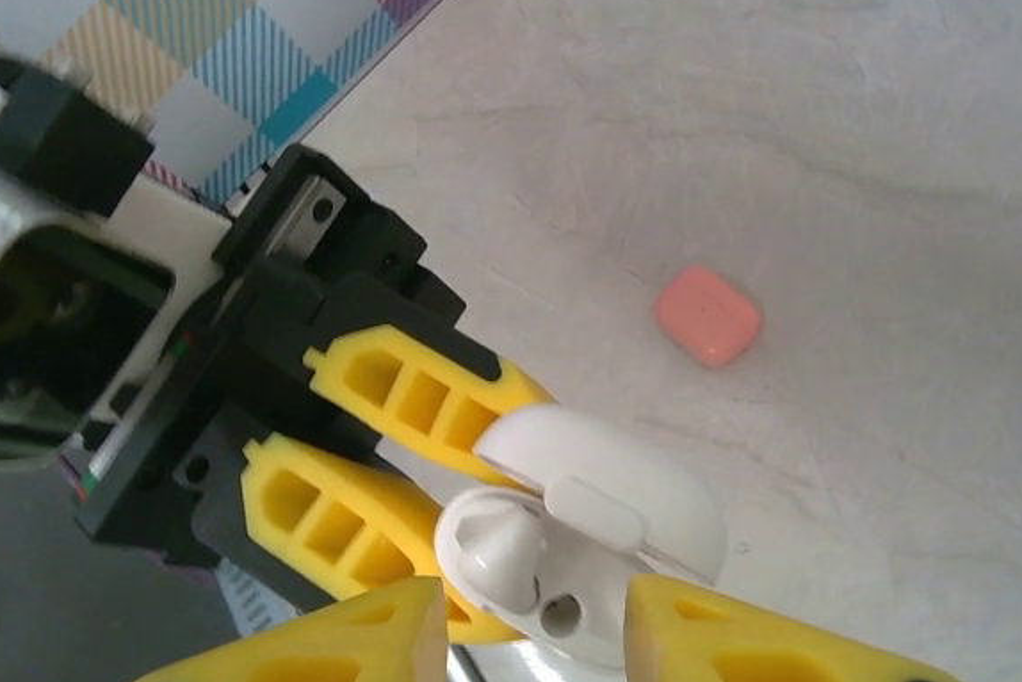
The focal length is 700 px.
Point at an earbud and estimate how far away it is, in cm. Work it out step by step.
Position in the image: (497, 563)
Edge pixels: (482, 594), (542, 530)
Size in the image = √((542 - 482)² + (594 - 530)²) = 88 px
Physical size ≈ 1.5 cm
Distance from the camera = focal length × physical size / size in the image = 700 × 1.5 / 88 = 11.9 cm
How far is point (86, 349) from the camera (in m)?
0.115
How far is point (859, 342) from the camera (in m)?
0.383
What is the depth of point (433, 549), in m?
0.134
